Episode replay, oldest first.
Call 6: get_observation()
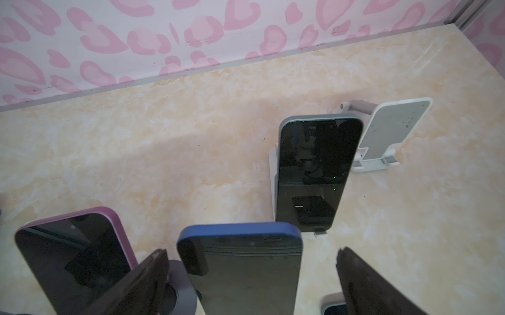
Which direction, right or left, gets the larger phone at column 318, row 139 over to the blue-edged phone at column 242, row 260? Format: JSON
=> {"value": "left"}
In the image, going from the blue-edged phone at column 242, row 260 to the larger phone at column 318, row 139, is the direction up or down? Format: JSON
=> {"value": "up"}
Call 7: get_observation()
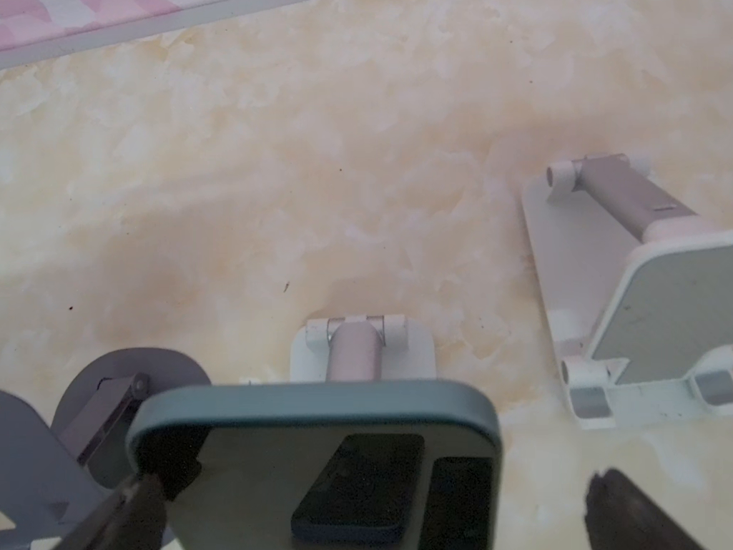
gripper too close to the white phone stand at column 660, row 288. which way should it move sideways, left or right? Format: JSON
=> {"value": "left"}
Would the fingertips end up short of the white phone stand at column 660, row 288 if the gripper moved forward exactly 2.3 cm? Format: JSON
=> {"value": true}
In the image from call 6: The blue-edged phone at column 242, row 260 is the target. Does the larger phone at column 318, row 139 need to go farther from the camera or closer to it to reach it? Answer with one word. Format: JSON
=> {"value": "closer"}
